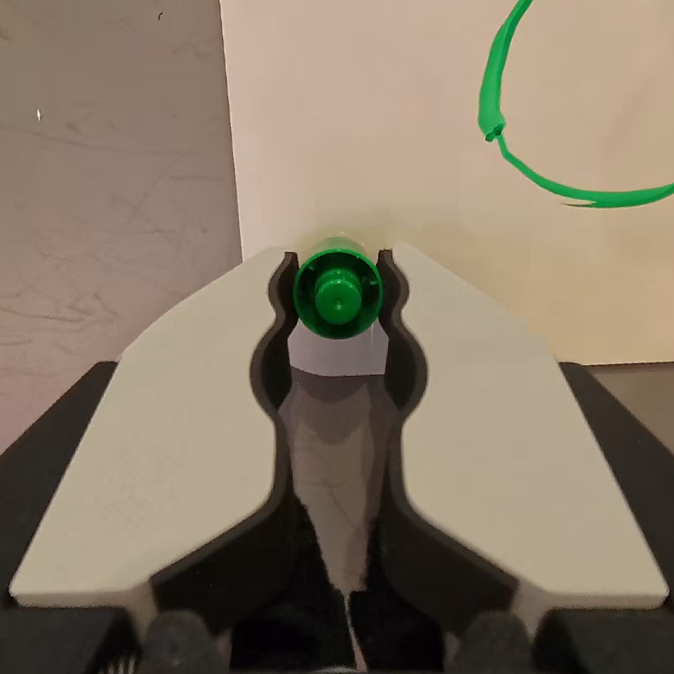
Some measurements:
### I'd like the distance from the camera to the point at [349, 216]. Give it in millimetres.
roughly 144 millimetres

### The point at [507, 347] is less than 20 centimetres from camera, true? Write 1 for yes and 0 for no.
1

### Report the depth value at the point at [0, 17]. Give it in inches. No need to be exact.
roughly 5 inches

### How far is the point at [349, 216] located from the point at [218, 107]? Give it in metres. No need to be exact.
roughly 0.04 metres

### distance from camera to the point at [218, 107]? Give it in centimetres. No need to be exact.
roughly 14 centimetres

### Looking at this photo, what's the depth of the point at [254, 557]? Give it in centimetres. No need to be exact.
roughly 7 centimetres

